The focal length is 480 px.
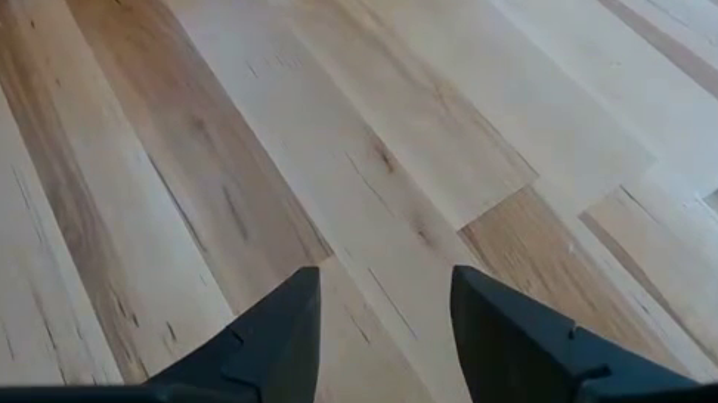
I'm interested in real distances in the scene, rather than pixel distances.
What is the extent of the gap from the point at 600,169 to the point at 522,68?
0.193 feet

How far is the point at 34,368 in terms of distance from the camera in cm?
17.0

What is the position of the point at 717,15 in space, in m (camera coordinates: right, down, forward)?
(0.174, -0.091, 0.236)

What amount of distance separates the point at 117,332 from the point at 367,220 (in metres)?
0.103

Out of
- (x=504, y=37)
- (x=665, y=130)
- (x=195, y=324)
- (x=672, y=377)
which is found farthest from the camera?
(x=504, y=37)

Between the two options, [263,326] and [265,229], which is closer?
[263,326]

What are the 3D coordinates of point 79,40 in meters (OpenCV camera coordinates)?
(-0.140, -0.080, 0.236)

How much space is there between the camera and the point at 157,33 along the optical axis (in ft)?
0.777

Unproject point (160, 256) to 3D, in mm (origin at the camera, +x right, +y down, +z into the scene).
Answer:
(-79, 22, 188)

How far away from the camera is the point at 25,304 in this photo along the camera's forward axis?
0.590 feet

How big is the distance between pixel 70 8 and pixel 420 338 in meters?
0.240

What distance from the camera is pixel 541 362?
6.7cm

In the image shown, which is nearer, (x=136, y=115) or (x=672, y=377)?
(x=672, y=377)

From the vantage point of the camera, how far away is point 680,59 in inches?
8.85

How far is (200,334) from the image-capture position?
0.573ft

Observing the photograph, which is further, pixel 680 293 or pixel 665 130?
pixel 665 130

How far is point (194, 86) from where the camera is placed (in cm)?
22.2

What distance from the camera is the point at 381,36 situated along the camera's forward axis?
23.4 cm

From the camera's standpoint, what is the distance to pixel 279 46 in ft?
0.762

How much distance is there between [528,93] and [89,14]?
22.2 cm

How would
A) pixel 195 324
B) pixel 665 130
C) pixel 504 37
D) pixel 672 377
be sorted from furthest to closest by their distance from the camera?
pixel 504 37 → pixel 665 130 → pixel 195 324 → pixel 672 377

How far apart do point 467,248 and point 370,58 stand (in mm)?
102

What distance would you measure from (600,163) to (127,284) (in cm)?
19.8
